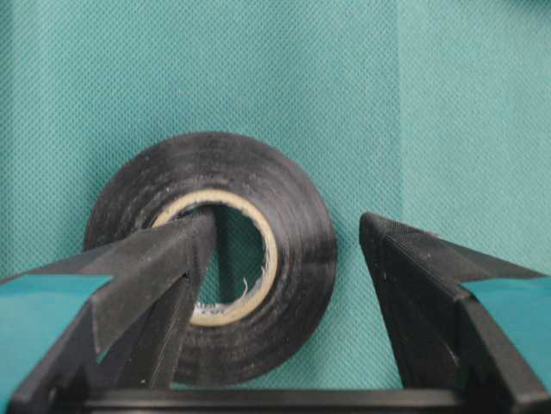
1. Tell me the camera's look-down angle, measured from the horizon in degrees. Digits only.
85
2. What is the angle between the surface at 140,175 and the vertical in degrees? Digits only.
87
